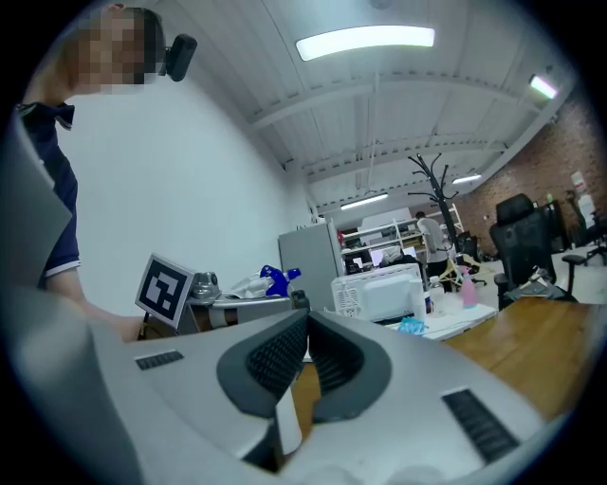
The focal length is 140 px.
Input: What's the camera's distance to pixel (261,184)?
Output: 1292 millimetres
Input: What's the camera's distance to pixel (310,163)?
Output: 2243 millimetres
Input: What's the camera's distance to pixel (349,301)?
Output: 646 millimetres
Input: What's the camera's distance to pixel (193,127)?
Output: 587 millimetres
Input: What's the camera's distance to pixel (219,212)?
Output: 742 millimetres
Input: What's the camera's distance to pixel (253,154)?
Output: 1249 millimetres
